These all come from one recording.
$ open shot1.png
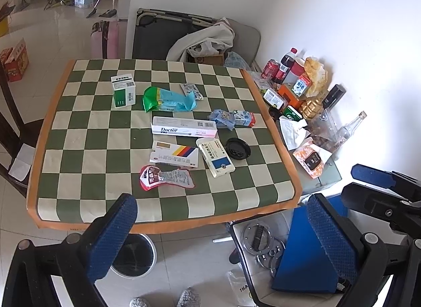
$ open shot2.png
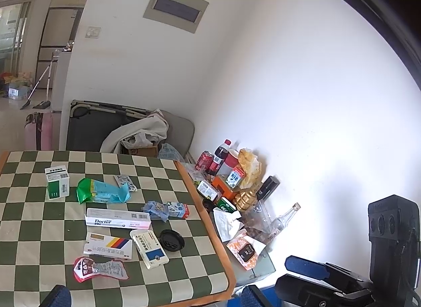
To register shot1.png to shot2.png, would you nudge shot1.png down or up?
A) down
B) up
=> A) down
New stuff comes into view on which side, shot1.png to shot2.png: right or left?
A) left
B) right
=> B) right
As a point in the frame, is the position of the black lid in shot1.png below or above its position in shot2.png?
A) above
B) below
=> A) above
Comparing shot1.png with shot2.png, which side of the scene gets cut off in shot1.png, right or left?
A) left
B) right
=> B) right
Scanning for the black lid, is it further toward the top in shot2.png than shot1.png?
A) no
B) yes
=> A) no
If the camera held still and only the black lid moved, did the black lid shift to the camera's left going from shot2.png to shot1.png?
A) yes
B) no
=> B) no
